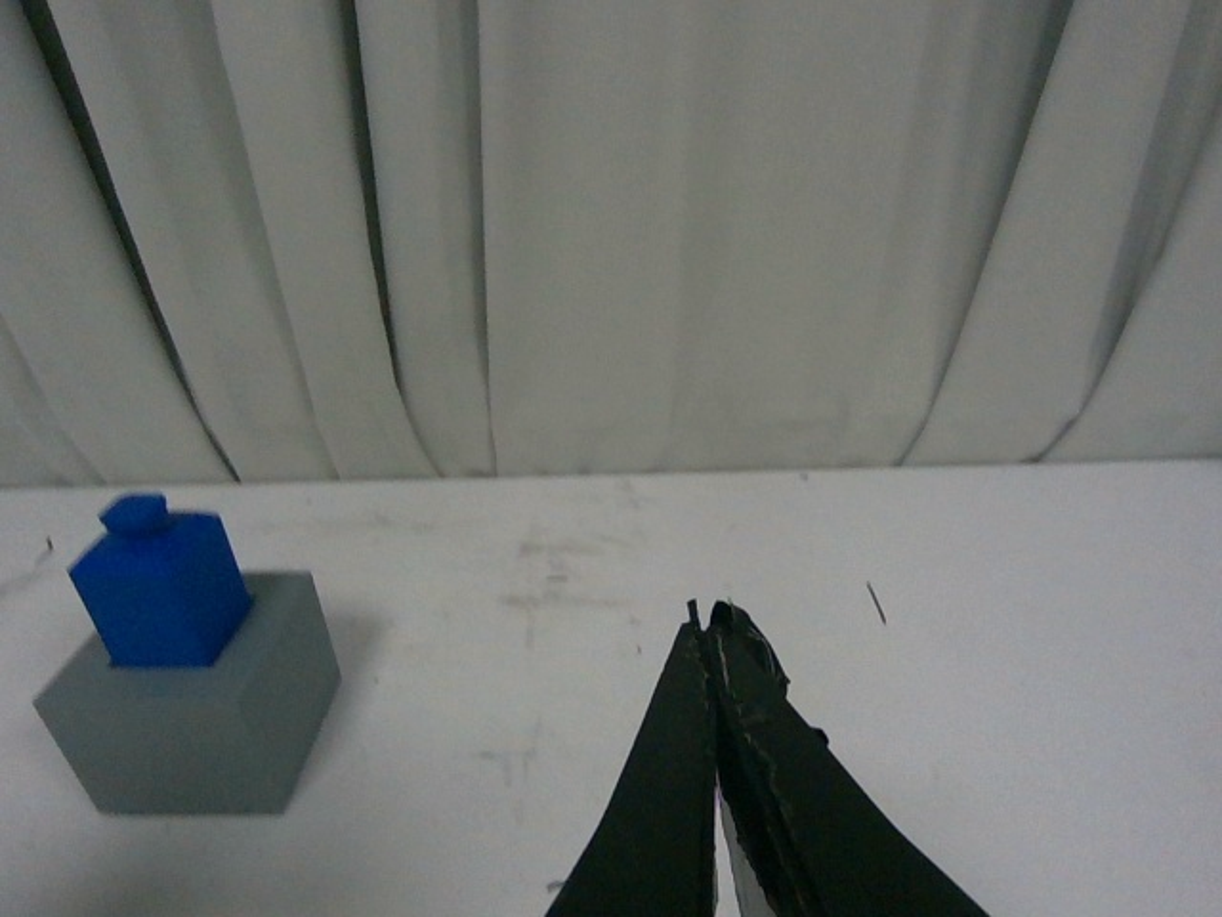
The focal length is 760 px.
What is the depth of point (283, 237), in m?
0.477
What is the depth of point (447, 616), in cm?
48.7
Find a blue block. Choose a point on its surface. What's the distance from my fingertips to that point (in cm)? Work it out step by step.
Where the fingertips would meet: at (671, 638), depth ≈ 10.0 cm
Blue block: at (159, 583), depth ≈ 31.1 cm
Ahead = object depth - fingertip depth = 31.1 - 10.0 = 21.1 cm
Right of the fingertips ≈ -19.5 cm
Down from the fingertips ≈ 2.5 cm
Straight-line distance = √(ahead² + right² + down²) = √(21.1² + (-19.5)² + 2.5²) = 28.8 cm
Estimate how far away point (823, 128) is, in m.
0.457
